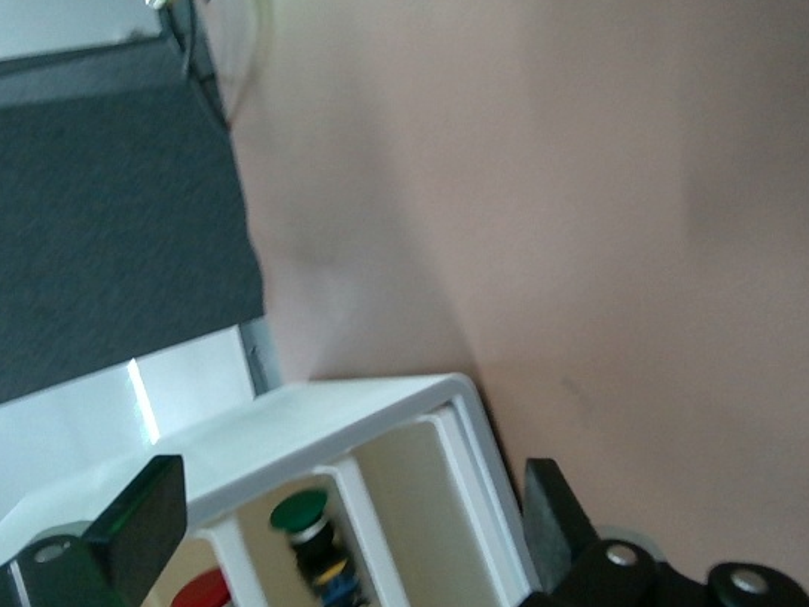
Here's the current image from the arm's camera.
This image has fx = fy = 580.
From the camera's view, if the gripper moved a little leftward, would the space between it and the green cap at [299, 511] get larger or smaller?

smaller

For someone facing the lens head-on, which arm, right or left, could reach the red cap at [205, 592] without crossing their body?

right

